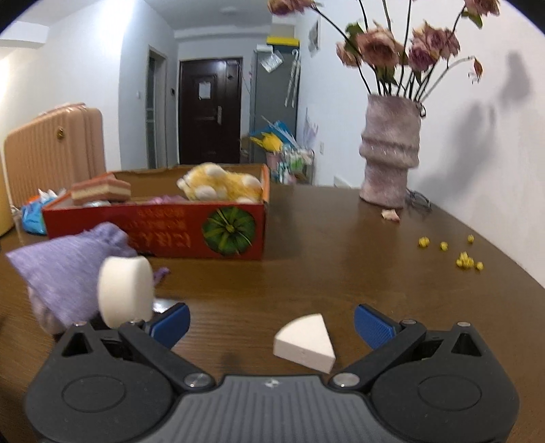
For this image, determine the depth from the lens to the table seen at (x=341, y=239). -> It's 35.5 centimetres away.
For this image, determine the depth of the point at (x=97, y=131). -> It's 46.5 centimetres away.
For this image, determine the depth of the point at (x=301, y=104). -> It's 241.5 centimetres away.
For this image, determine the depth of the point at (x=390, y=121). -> It's 41.7 centimetres away.
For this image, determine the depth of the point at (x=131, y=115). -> It's 239.5 centimetres away.
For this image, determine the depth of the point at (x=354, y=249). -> It's 32.9 centimetres away.
